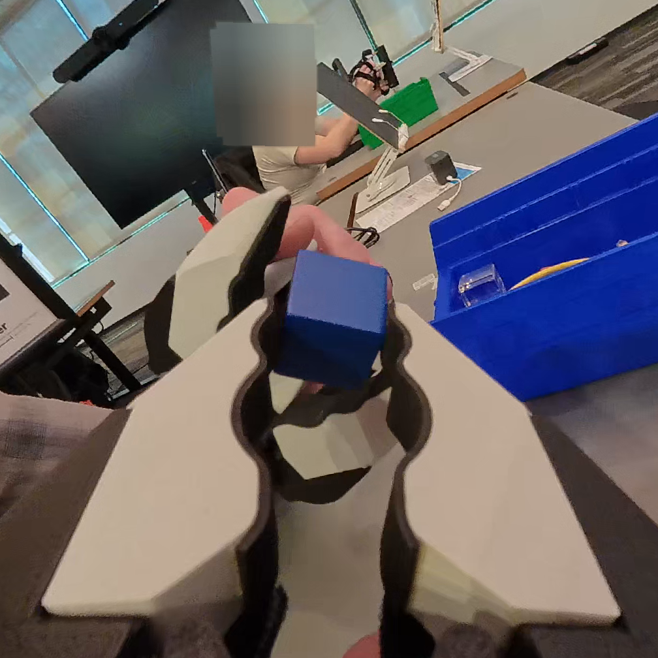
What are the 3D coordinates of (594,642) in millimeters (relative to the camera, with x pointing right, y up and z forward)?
(30, -36, 58)

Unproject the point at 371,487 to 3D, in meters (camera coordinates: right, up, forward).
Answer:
(0.035, -0.131, 0.419)

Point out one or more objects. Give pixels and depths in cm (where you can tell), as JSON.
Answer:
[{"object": "seated person", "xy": [291, 157]}, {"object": "blue cube", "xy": [335, 313], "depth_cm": 12.9}]

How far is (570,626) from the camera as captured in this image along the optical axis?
60mm

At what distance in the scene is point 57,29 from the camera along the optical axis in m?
4.810

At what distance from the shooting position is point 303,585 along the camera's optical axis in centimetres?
36.9

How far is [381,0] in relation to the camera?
4505mm

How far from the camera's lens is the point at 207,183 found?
3.877 metres

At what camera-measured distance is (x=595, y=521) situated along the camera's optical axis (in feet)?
0.239

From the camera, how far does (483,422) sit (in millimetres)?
91

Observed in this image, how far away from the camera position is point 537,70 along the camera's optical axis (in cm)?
458.5
